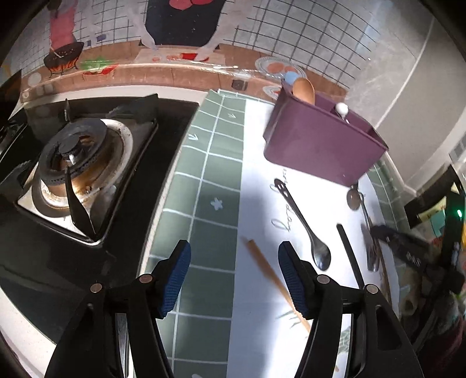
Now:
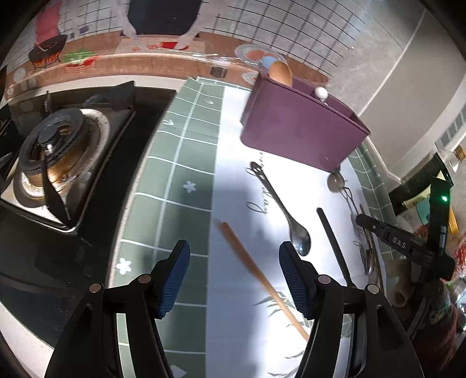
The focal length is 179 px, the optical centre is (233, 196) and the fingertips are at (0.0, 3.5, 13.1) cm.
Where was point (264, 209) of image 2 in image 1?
[287, 226]
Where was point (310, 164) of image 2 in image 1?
[331, 179]
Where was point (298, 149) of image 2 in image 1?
[320, 165]
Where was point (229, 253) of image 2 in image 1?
[255, 270]
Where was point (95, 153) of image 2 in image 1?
[119, 167]
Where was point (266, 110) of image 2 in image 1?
[291, 128]
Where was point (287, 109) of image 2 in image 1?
[310, 127]
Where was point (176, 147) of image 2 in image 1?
[202, 163]
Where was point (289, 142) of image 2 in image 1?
[311, 158]
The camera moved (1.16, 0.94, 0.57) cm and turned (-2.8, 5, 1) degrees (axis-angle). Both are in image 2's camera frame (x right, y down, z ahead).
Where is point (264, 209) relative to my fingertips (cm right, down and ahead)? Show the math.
Same point in image 1: (287, 226)
Lens distortion: small
Without the rotation = (287, 226) rotated by (2.8, -5, -1) degrees = (270, 216)
Parallax in y = 216 - 209 = 7 px, too small to triangulate
Depth by eye: about 20.5 cm
Right of the camera = (x - centre x) * depth / focal length = (264 - 233) * 20.5 / 179 = 3.6 cm
Down from the camera = (y - centre y) * depth / focal length = (209 - 196) * 20.5 / 179 = 1.5 cm
Offset = (right, down, depth) - fingertips = (3.6, 1.5, 20.5) - (0.0, 3.5, 13.1) = (3.6, -2.0, 7.4) cm
Between the fingers? no
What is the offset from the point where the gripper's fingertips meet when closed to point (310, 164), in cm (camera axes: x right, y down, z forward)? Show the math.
Same point in image 1: (331, 179)
Lens distortion: too large to triangulate
Depth by eye: about 27.1 cm
Right of the camera: about 12.6 cm
Down from the camera: about -5.3 cm
Offset = (right, down, depth) - fingertips = (12.6, -5.3, 27.1) - (0.0, 3.5, 13.1) = (12.6, -8.8, 14.0) cm
Between the fingers? no
